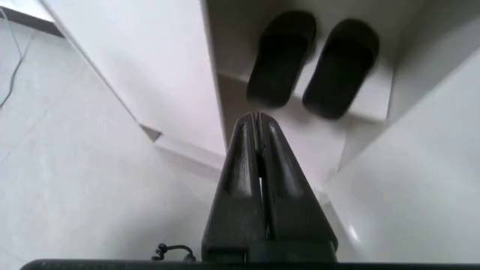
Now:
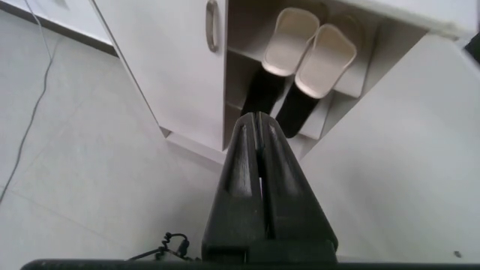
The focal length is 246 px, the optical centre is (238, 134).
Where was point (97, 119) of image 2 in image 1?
[70, 123]
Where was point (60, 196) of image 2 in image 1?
[15, 223]
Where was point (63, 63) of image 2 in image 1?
[35, 61]
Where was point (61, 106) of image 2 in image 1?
[28, 110]
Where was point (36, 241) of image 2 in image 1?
out of view
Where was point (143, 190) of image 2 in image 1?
[122, 212]
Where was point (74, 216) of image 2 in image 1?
[30, 251]
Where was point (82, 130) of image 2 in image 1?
[50, 137]
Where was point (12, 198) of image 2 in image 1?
out of view
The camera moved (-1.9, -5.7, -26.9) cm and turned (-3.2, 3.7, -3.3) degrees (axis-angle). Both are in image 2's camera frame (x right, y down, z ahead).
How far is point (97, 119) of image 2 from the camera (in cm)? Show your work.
Match in image 1: (70, 123)
Lens distortion: small
Without the rotation = (70, 123) rotated by (3.2, -3.7, 3.3) degrees = (46, 98)
Parallax in x = 46 − 97 = -51 px
Pixels from centre = 46 − 238 = -192 px
Depth = (focal length × move right − pixels from centre × move ahead) ÷ parallax = (246 × (-1.9) − (-192) × (-26.9)) ÷ (-51) = (-467.4 − 5164.8) ÷ (-51) = -5632.2 ÷ (-51) = 110.4 cm
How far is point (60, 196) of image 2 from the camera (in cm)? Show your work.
Match in image 1: (15, 223)
Lens distortion: small
Without the rotation = (15, 223) rotated by (3.2, -3.7, 3.3) degrees = (-16, 199)
Parallax in x = -16 − 60 = -76 px
Pixels from centre = -16 − 238 = -254 px
Depth = (focal length × move right − pixels from centre × move ahead) ÷ parallax = (246 × (-1.9) − (-254) × (-26.9)) ÷ (-76) = (-467.4 − 6832.6) ÷ (-76) = -7300 ÷ (-76) = 96.1 cm
